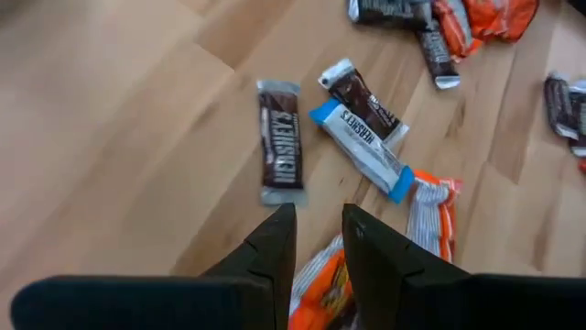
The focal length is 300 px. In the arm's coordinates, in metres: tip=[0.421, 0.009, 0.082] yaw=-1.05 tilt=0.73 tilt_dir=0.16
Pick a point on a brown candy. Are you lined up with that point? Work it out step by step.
Brown candy: pixel (279, 137)
Where the gripper would land, going straight down: (267, 240)
Gap right in the image ≈ 0.004 m
Gap up in the image ≈ 0.067 m
Image right, in the arm's axes = (cos(yaw), sin(yaw)) = (cos(-1.05), sin(-1.05)) = (0.498, -0.867)
Image up, in the arm's axes = (-sin(yaw), cos(yaw)) = (0.867, 0.498)
Move = gap right · image right + gap up · image up = 0.004 · (0.498, -0.867) + 0.067 · (0.867, 0.498) = (0.060, 0.030) m
Goal = tip + move = (0.421, 0.009) + (0.060, 0.030) = (0.481, 0.039) m
Distance to move = √(0.060² + 0.030²) = 0.067 m
Lined up (within 0.02 m)? 0.067 ≥ 0.02, so no
